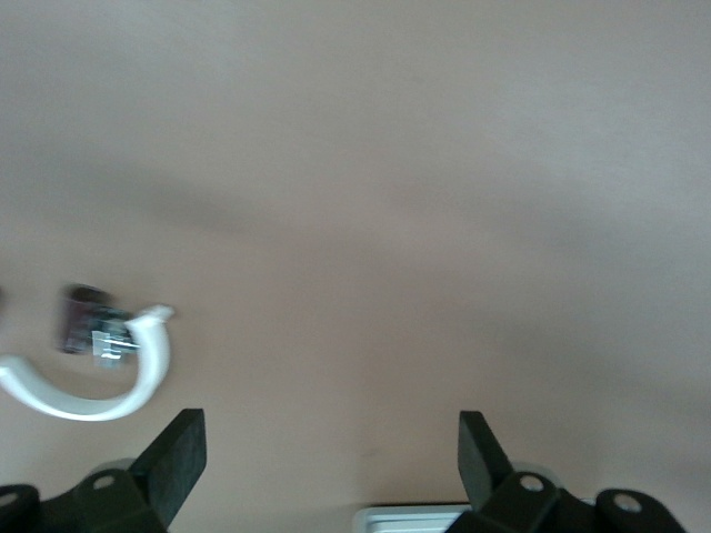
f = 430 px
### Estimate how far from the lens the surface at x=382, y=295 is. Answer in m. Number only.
0.409

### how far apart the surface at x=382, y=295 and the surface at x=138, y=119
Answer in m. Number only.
0.259

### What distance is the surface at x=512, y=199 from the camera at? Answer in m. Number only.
0.376

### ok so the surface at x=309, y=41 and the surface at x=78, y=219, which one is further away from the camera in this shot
surface at x=78, y=219

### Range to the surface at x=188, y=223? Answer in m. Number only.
0.384

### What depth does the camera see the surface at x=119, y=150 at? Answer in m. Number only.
0.361

